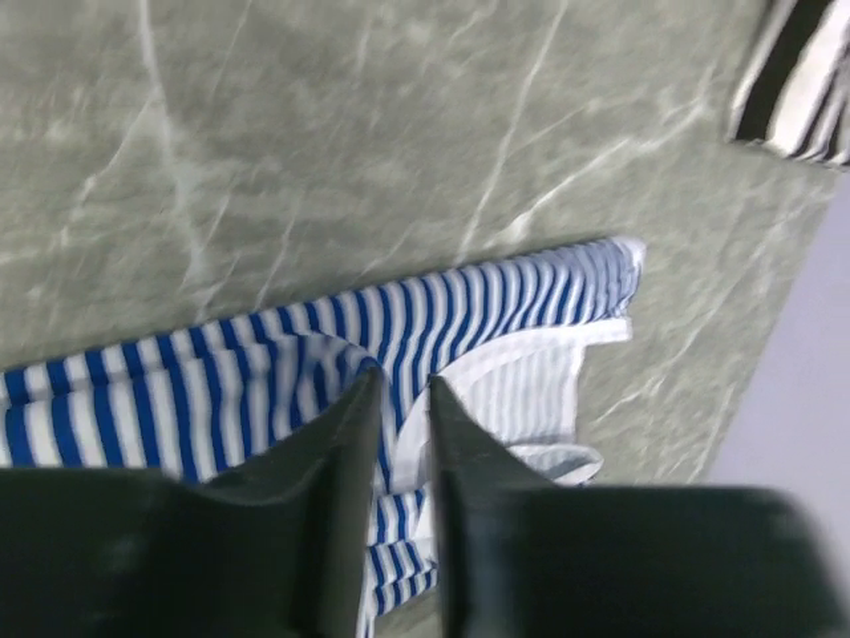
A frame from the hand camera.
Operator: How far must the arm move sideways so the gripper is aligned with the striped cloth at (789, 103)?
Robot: It's 20.8 centimetres right.
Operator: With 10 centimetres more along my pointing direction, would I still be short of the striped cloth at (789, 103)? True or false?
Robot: True.
